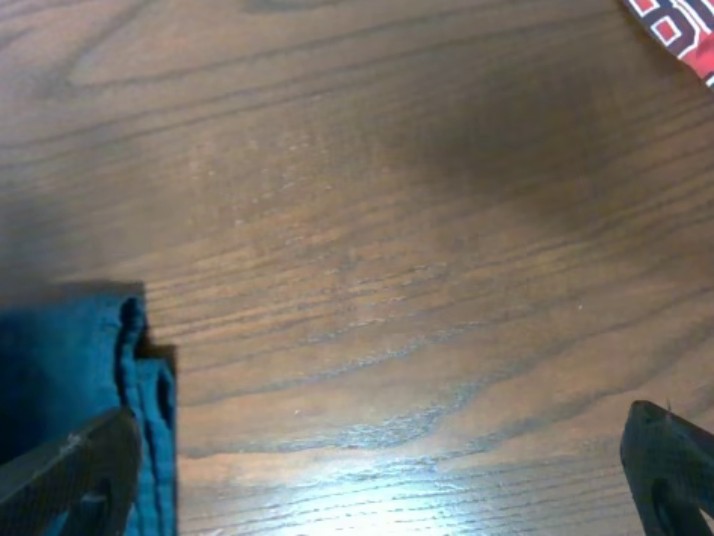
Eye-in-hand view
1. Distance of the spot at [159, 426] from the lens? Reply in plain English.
Roughly 255 millimetres.
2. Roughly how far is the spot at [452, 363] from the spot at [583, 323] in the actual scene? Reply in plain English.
Straight line: 60 millimetres.
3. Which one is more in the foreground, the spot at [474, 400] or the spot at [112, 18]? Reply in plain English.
Looks like the spot at [474, 400].
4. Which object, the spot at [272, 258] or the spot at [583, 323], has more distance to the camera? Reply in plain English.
The spot at [272, 258] is the farther one.
